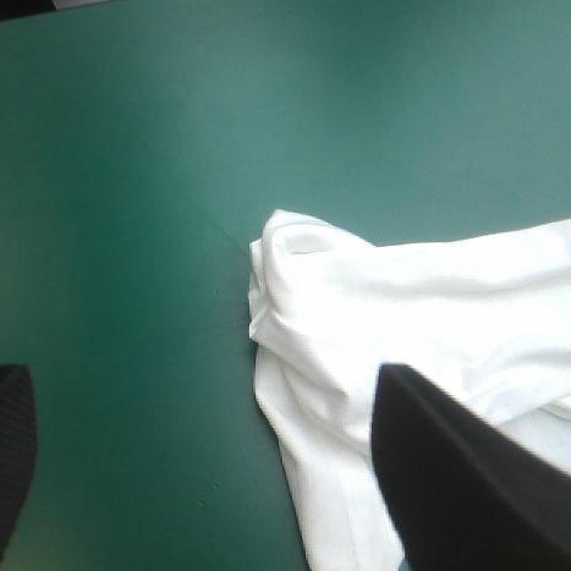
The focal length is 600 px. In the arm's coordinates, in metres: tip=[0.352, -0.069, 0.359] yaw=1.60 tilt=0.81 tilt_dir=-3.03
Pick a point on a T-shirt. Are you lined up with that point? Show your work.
T-shirt: pixel (390, 316)
Where the gripper would land if lowered straight down: (252, 492)
Error right in the picture ≈ 0.101 m
Error up in the picture ≈ 0.108 m
Picture right, in the arm's axes = (cos(yaw), sin(yaw)) = (cos(1.60), sin(1.60)) = (-0.029, 1.000)
Picture up, in the arm's axes = (-sin(yaw), cos(yaw)) = (-1.000, -0.029)
Move = error right × picture right + error up × picture up = 0.101 × (-0.029, 1.000) + 0.108 × (-1.000, -0.029) = (-0.111, 0.098) m
Target = tip + move = (0.352, -0.069) + (-0.111, 0.098) = (0.241, 0.029) m
Length of the move = √((-0.111)² + 0.098²) = 0.148 m
Lined up (within 0.02 m)? 0.148 ≥ 0.02, so no
